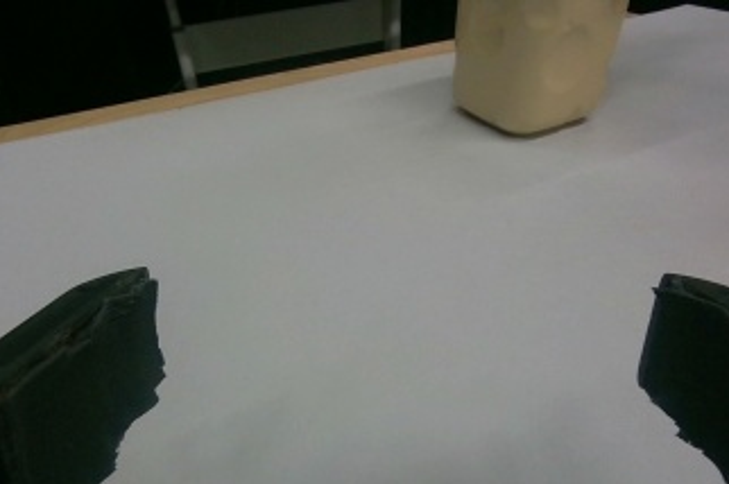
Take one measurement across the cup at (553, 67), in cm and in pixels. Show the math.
Real size: about 9.7 cm
Endpoints: (456, 67), (607, 67)
Size in pixels = 607 - 456 = 151 px
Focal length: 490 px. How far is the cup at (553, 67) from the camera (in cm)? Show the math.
Distance = focal length * real size / size in pixels = 490 * 9.7 / 151 = 31.5 cm
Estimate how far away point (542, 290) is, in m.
0.216
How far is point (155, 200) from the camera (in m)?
0.288
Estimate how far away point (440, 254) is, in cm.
23.8
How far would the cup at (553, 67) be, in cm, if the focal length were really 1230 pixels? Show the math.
Distance = focal length * real size / size in pixels = 1230 * 9.7 / 151 = 79.0 cm
